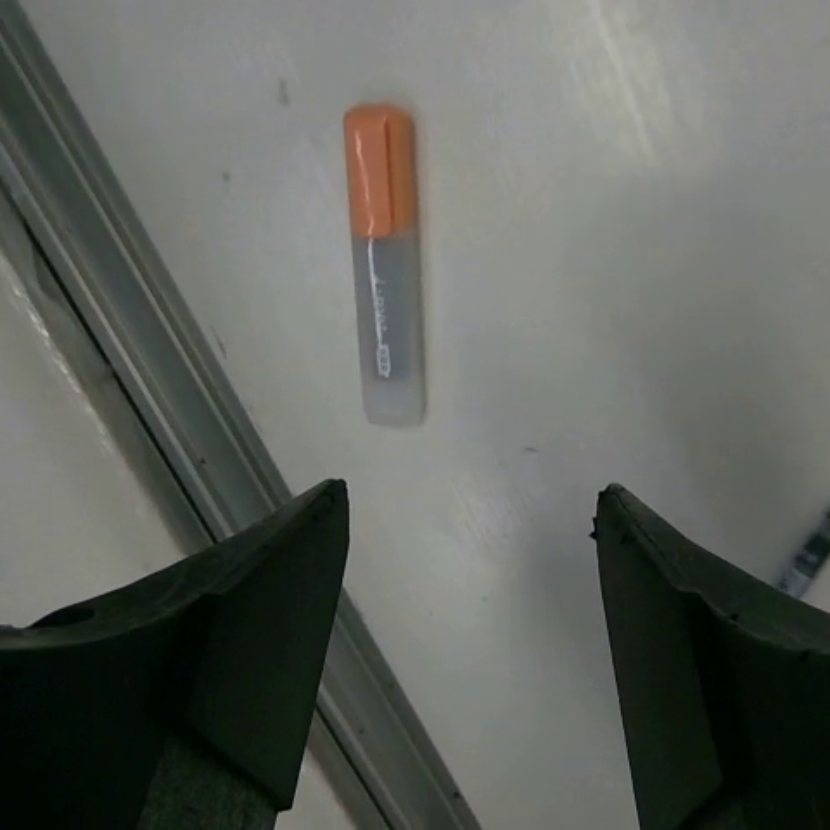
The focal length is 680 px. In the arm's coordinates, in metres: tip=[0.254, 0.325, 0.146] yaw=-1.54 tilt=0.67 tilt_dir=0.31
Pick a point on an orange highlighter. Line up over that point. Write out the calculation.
Orange highlighter: pixel (379, 128)
Spot straight below the gripper: (548, 389)
Gap right in the image: about -0.058 m
Gap up in the image: about 0.094 m
Image right, in the arm's axes = (cos(yaw), sin(yaw)) = (cos(-1.54), sin(-1.54)) = (0.031, -1.000)
Image up, in the arm's axes = (-sin(yaw), cos(yaw)) = (1.000, 0.031)
Move = gap right * image right + gap up * image up = -0.058 * (0.031, -1.000) + 0.094 * (1.000, 0.031) = (0.092, 0.061) m
Goal = tip + move = (0.254, 0.325) + (0.092, 0.061) = (0.346, 0.386) m
Distance to move = sqrt(0.092^2 + 0.061^2) = 0.110 m
Lined up already (within 0.02 m)? 0.110 >= 0.02, so no
